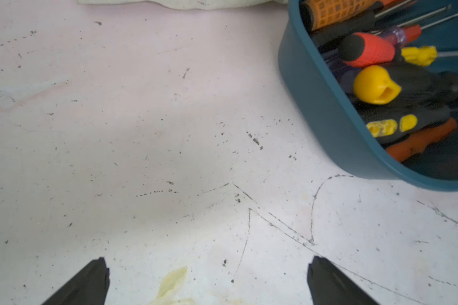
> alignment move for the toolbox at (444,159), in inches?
6.8 to the right, 0.4 up
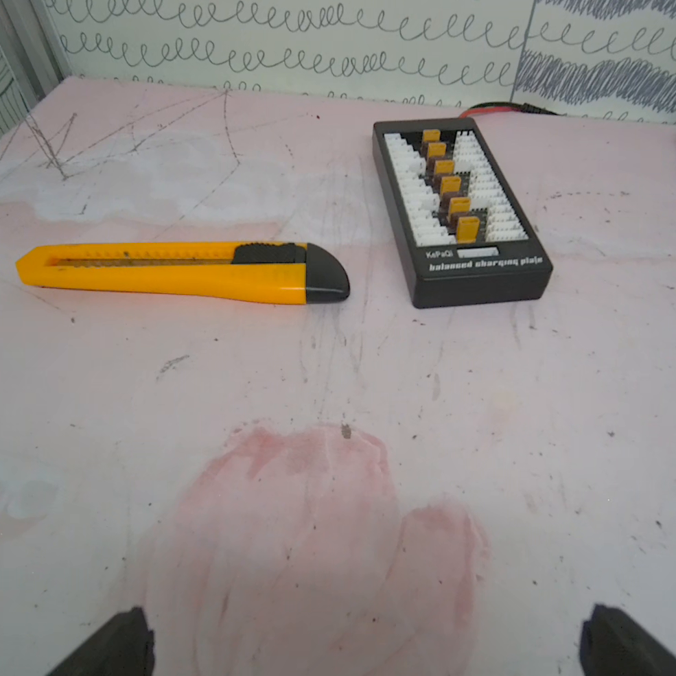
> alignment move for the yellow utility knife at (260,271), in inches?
2.1 to the left, 1.2 up
